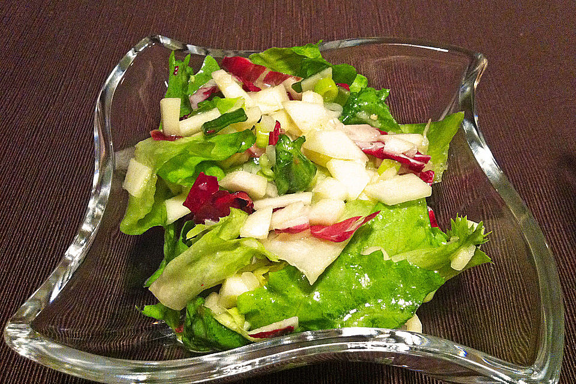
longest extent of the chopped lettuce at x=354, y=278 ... 8.3 cm.
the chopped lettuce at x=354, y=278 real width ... 5.2 cm.
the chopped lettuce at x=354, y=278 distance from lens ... 29.6 cm.
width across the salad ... 16.5 cm.
